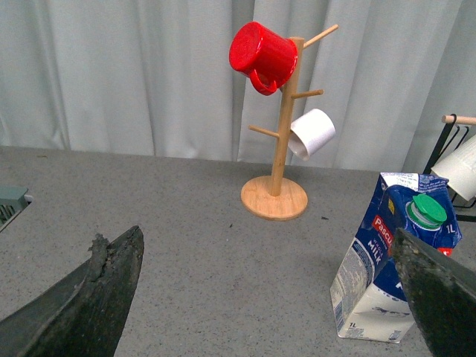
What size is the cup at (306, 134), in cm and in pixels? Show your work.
True size ~ 9.2 cm
Endpoints: (291, 149), (327, 116)
Size in the image = sqrt((327 - 291)**2 + (149 - 116)**2) = 49 px
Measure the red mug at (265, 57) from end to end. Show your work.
True size ~ 9.3 cm
Endpoints: (237, 32), (288, 78)
Size in the image = sqrt((288 - 237)**2 + (78 - 32)**2) = 69 px
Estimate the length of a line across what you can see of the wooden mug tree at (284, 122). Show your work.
True size ~ 29.5 cm
Endpoints: (268, 218), (300, 37)
Size in the image = sqrt((300 - 268)**2 + (218 - 37)**2) = 184 px
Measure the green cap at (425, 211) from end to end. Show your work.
True size ~ 3.2 cm
Endpoints: (413, 199), (439, 225)
Size in the image = sqrt((439 - 413)**2 + (225 - 199)**2) = 37 px
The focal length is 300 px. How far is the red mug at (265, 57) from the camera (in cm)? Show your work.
Distance from the camera = focal length * true size / size in the image = 300 * 9.3 / 69 = 40.4 cm
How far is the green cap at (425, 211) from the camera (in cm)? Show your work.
Distance from the camera = focal length * true size / size in the image = 300 * 3.2 / 37 = 25.9 cm
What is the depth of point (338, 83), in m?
0.58
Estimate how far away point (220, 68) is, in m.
0.59
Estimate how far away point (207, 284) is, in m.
0.42
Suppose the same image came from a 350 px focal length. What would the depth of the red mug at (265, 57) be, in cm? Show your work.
Distance from the camera = focal length * true size / size in the image = 350 * 9.3 / 69 = 47.2 cm
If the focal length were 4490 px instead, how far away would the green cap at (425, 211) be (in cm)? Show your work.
Distance from the camera = focal length * true size / size in the image = 4490 * 3.2 / 37 = 388.3 cm
